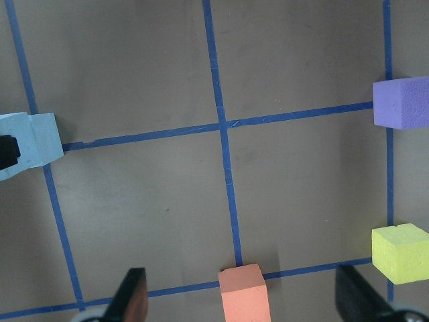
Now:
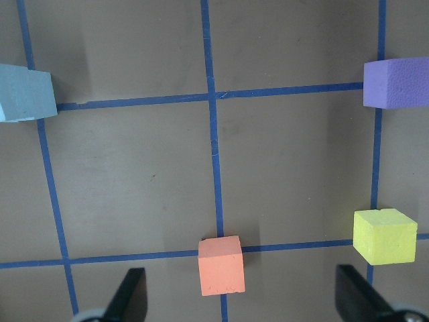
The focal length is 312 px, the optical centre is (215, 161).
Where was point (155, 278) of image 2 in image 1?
[174, 313]
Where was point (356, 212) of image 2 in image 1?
[373, 231]
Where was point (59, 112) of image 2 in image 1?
[65, 152]
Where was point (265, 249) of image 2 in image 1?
[285, 274]
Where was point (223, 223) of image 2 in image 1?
[241, 252]
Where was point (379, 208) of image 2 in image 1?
[395, 225]
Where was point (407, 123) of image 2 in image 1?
[418, 138]
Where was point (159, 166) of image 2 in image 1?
[173, 199]
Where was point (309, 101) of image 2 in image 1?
[320, 124]
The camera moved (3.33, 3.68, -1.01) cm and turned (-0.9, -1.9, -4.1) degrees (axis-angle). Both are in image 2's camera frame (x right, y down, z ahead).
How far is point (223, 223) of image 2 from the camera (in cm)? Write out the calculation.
In image 1: (241, 252)
Lens distortion: small
Corrected for the turn = (241, 252) rotated by (0.9, 1.9, 4.1) degrees = (245, 249)
Disparity in y = 249 - 223 = 26 px
Pixels from centre = 249 - 161 = 88 px
Depth = (focal length · move down - pixels from centre · move ahead) / disparity = (312 · 3.68 - 88 · (-1.01)) / 26 = (1148.16 - (-88.88)) / 26 = 1237.04 / 26 = 47.6 cm
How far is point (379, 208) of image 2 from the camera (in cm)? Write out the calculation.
In image 1: (395, 225)
Lens distortion: small
Corrected for the turn = (395, 225) rotated by (0.9, 1.9, 4.1) degrees = (403, 234)
Disparity in y = 234 - 208 = 26 px
Pixels from centre = 234 - 161 = 73 px
Depth = (focal length · move down - pixels from centre · move ahead) / disparity = (312 · 3.68 - 73 · (-1.01)) / 26 = (1148.16 - (-73.73)) / 26 = 1221.89 / 26 = 47.0 cm
